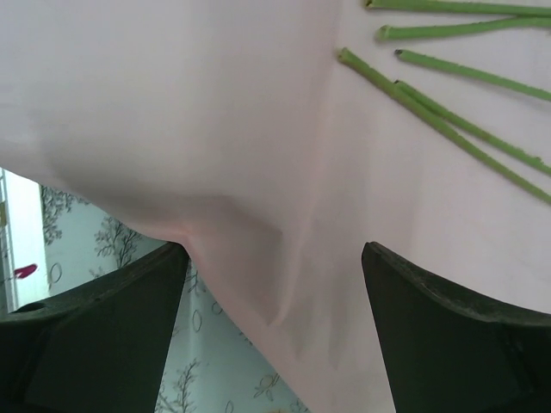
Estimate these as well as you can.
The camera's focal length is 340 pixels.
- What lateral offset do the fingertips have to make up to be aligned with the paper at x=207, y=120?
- left by 2.8 centimeters
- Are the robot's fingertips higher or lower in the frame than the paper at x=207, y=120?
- lower
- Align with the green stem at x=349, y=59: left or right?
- right
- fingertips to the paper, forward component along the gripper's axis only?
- 3.7 centimeters
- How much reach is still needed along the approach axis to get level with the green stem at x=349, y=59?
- 7.6 centimeters
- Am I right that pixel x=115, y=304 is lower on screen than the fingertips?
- yes
